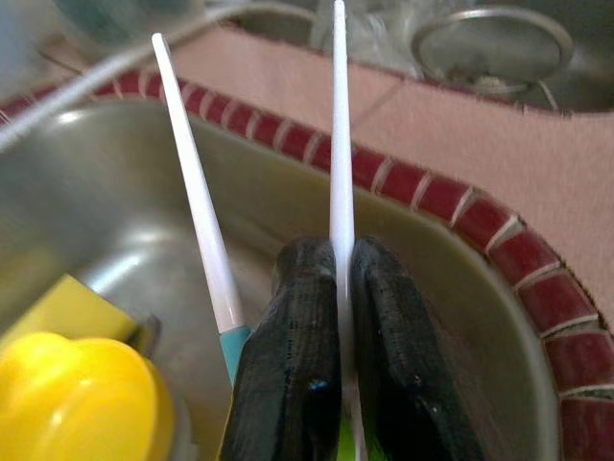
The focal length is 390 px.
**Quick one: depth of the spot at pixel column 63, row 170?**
26.2cm

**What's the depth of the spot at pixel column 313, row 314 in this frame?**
6.4cm

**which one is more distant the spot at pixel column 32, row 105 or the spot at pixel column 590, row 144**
the spot at pixel column 32, row 105

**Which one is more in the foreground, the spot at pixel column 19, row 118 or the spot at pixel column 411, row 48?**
the spot at pixel column 19, row 118

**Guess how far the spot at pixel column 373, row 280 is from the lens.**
7.3cm

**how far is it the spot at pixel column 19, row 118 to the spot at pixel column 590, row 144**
31.3cm

